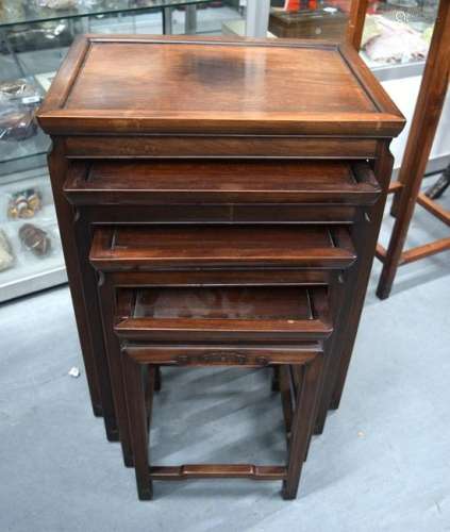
The distance of the surface at (280, 226) from the table top near (217, 89) is about 19.4 centimeters.
The surface at (254, 139) sits 101.0 centimeters from the camera.
Along the camera's viewing axis, the surface at (219, 103) is 103.1 centimeters out.
The distance between the lens and the surface at (325, 82) is 111.3 centimeters.
A straight line from the surface at (254, 139) to the surface at (325, 82) would be 17.0 centimeters long.
Measured from the camera, the table top near (217, 89) is 107.1 centimeters away.
The estimated depth of the surface at (280, 226) from the camera is 106.7 centimeters.
